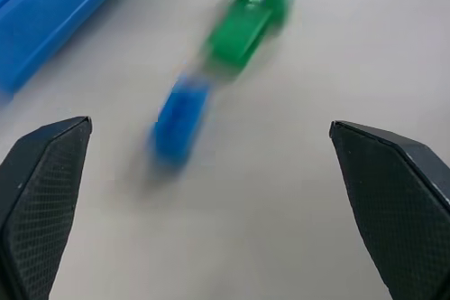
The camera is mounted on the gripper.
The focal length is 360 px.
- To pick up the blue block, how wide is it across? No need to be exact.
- 2 centimeters
